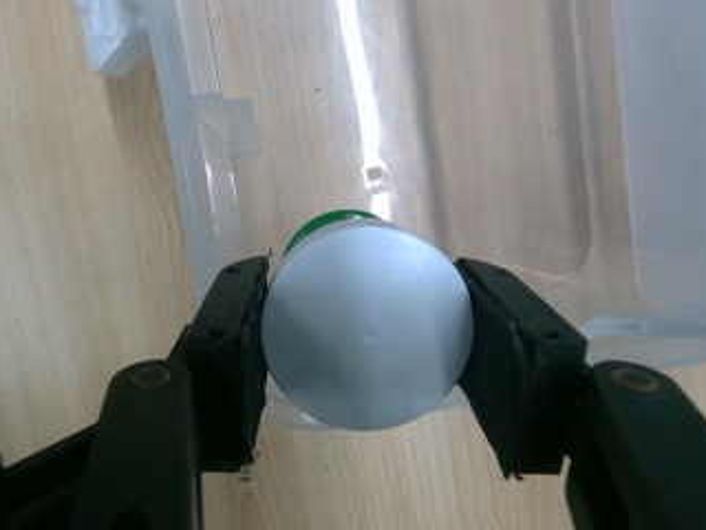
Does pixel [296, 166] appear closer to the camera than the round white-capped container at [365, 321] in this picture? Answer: No.
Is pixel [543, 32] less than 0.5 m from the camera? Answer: Yes.
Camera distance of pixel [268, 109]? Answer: About 0.23 m.
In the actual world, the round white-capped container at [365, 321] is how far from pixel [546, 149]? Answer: About 0.20 m.
